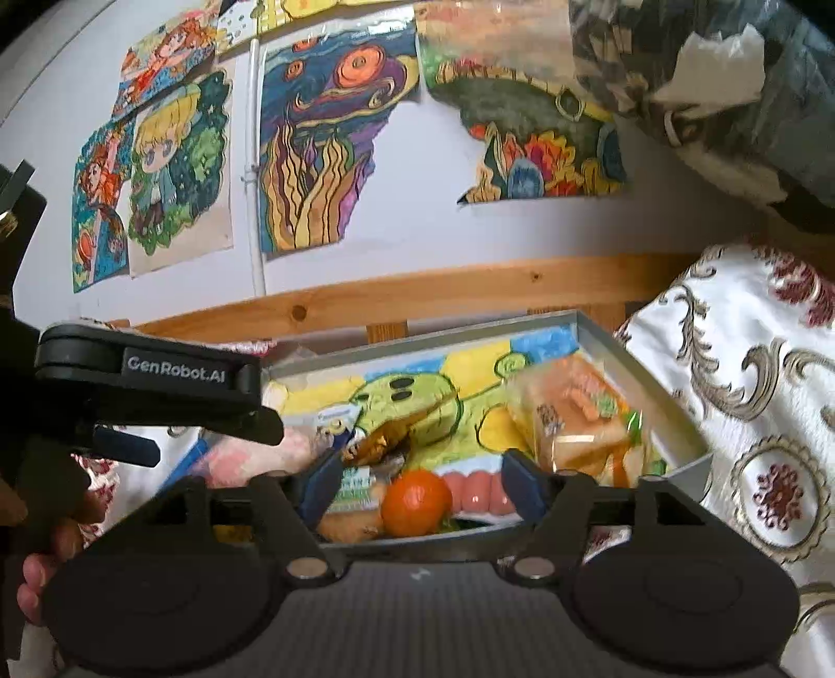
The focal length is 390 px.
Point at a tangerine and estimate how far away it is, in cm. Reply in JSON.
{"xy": [418, 500], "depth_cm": 17.0}
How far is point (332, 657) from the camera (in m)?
0.037
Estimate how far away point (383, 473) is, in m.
0.221
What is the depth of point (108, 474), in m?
0.228
